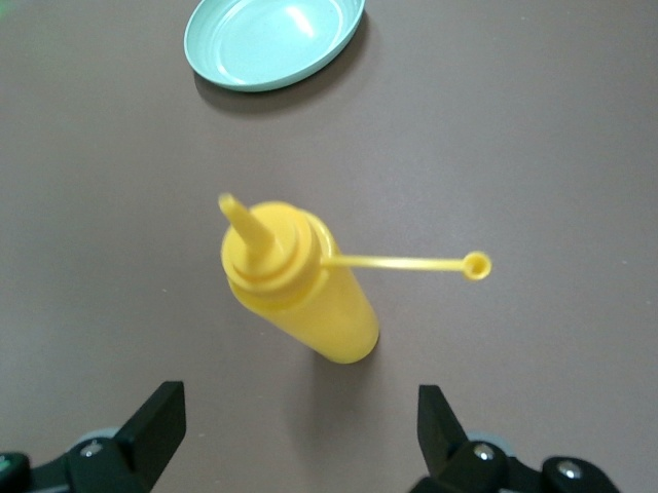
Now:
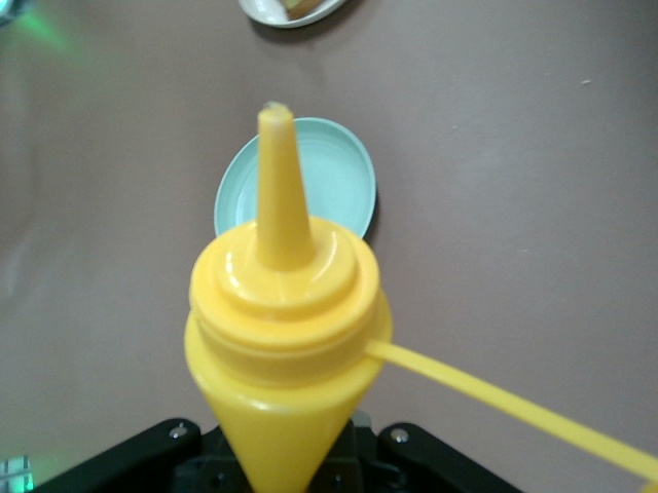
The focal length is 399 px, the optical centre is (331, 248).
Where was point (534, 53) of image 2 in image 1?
out of view
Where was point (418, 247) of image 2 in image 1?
[415, 36]
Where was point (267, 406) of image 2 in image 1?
moved
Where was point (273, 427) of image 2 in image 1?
moved
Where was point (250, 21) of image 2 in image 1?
out of view
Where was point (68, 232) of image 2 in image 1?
out of view
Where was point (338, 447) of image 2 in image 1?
on the gripper
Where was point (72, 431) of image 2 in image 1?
out of view
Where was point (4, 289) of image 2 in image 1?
out of view
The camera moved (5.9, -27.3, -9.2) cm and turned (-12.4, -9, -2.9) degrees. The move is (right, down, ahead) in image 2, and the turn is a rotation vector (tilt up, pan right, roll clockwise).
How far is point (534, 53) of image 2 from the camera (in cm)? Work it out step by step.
In image 1: out of view, so can't triangulate
Depth by eye ≈ 40.2 cm
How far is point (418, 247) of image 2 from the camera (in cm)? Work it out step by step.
In image 1: (415, 36)
Lens distortion: small
Corrected for the turn = (415, 36) rotated by (12.4, 9, 2.9) degrees = (519, -101)
Parallax in y = -101 − 247 = -348 px
Pixels from centre = -101 − 248 = -349 px
Depth = (focal length × move down − pixels from centre × move ahead) ÷ parallax = (399 × (-27.3) − (-349) × (-9.2)) ÷ (-348) = (-10892.7 − 3210.8) ÷ (-348) = -14103.5 ÷ (-348) = 40.5 cm
